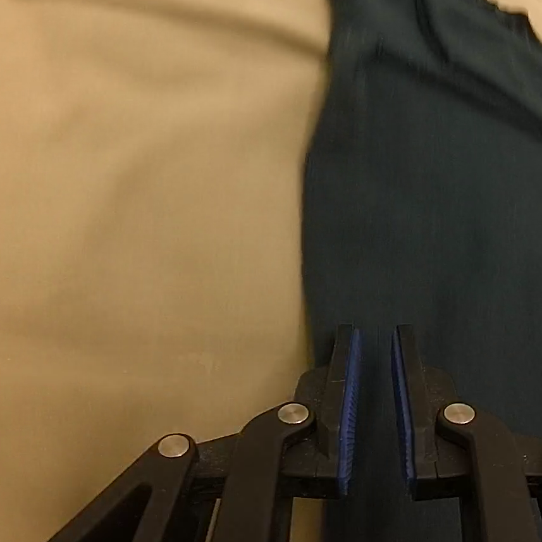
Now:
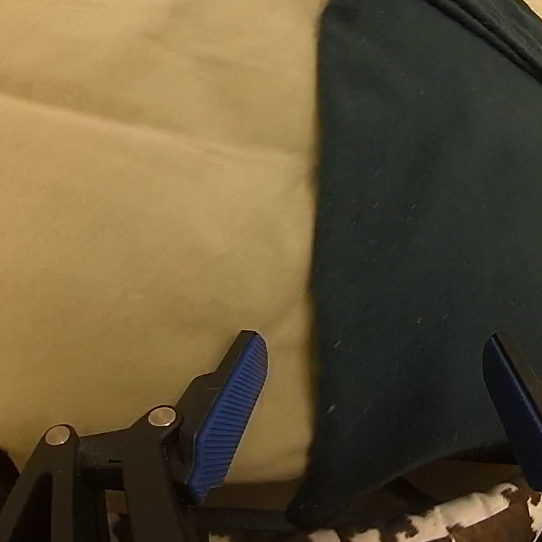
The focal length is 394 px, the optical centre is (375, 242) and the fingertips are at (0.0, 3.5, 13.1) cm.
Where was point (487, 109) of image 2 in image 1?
[510, 226]
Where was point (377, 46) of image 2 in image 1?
[378, 181]
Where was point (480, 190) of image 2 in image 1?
[500, 347]
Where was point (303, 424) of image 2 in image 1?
out of view
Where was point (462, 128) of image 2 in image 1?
[481, 269]
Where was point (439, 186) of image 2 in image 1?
[453, 364]
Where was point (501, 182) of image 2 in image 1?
[524, 323]
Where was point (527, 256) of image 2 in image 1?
out of view
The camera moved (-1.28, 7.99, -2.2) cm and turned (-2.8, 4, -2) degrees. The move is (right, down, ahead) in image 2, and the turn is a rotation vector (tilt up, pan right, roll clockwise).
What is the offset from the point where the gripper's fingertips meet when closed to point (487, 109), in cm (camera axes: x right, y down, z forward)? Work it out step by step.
Same point in image 1: (510, 226)
Lens distortion: too large to triangulate
Depth ≈ 27.2 cm
Right of the camera ≈ 8.3 cm
Down from the camera ≈ -9.8 cm
From the fingertips = (right, down, depth) − fingertips = (8.3, -9.8, 27.2) − (0.0, 3.5, 13.1) = (8.3, -13.3, 14.1) cm
Is that point where the fingertips would close? no
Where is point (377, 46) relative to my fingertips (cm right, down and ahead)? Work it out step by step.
Same point in image 1: (378, 181)
Lens distortion: too large to triangulate
Depth ≈ 22.1 cm
Right of the camera ≈ 0.2 cm
Down from the camera ≈ -12.0 cm
From the fingertips = (right, down, depth) − fingertips = (0.2, -12.0, 22.1) − (0.0, 3.5, 13.1) = (0.2, -15.5, 9.0) cm
Is that point where the fingertips would close? no
